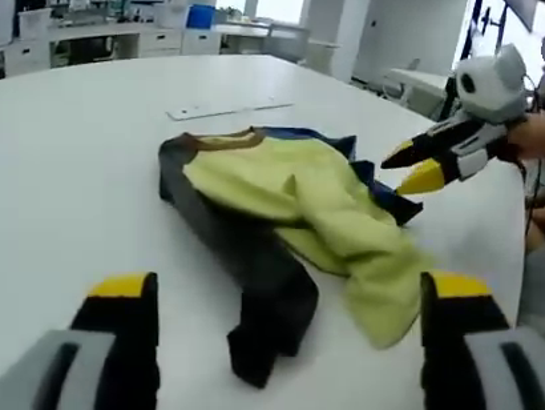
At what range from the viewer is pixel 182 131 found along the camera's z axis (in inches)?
17.17

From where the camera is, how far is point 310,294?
0.197 meters

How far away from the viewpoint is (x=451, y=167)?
0.784 feet

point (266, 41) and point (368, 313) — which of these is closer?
point (368, 313)

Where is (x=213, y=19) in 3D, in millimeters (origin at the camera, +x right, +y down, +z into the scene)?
(-612, -1782, 2265)

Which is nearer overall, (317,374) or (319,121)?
(317,374)

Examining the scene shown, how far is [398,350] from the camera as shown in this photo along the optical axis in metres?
0.193

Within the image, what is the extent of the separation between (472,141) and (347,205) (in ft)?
0.496

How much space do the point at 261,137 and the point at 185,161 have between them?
0.141 m

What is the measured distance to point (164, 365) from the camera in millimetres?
162

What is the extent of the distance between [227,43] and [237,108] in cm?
298.9

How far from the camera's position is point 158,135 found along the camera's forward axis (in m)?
0.413

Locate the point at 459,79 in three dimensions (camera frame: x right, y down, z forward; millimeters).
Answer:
(206, -130, 235)

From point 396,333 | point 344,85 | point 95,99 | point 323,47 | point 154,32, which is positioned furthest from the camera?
point 323,47

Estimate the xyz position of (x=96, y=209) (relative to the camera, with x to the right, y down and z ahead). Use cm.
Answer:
(-19.1, 1.3, 26.2)

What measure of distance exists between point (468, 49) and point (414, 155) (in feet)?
2.883

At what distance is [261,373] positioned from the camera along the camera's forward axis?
0.162 metres

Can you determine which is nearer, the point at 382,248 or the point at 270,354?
the point at 270,354

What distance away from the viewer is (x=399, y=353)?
191mm

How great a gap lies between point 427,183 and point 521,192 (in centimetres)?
48.2

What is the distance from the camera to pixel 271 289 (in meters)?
0.179

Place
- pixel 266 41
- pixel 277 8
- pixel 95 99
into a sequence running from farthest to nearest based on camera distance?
1. pixel 277 8
2. pixel 266 41
3. pixel 95 99

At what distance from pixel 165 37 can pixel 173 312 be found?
2.446 m
